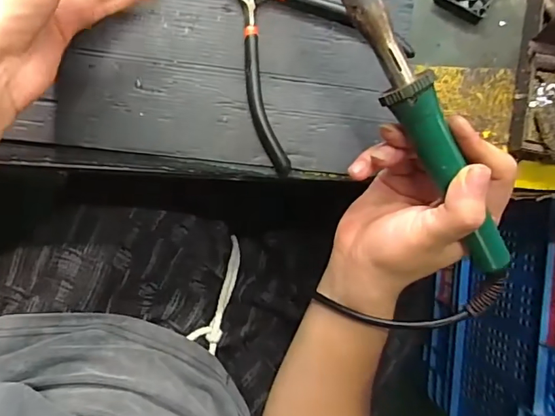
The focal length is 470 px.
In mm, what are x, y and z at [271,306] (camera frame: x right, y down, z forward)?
(-8, 95, 463)

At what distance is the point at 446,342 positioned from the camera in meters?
0.863

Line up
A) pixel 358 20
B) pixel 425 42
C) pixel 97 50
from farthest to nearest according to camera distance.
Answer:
pixel 425 42
pixel 97 50
pixel 358 20

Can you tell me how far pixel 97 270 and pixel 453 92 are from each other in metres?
0.337

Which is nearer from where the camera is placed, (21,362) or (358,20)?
(358,20)

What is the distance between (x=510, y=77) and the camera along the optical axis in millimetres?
375

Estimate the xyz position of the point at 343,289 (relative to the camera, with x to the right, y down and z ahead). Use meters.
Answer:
(0.045, 0.056, 0.336)

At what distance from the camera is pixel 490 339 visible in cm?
75.5

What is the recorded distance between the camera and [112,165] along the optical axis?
32.8 cm

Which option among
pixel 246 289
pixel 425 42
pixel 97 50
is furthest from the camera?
pixel 246 289

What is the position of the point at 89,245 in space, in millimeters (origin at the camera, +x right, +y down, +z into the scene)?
(-174, 34, 430)

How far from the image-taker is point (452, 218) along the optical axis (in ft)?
0.896

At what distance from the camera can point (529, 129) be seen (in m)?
0.361

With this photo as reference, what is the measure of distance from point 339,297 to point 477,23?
0.770ft

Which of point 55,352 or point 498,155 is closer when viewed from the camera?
point 498,155

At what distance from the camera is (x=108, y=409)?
0.355 metres

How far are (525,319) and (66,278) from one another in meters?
0.591

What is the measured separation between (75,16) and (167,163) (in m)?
0.112

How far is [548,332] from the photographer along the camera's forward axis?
24.48 inches

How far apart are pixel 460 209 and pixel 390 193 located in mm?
74

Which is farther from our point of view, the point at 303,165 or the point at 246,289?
the point at 246,289

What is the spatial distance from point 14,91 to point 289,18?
0.657 feet

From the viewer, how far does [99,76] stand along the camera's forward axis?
12.61 inches
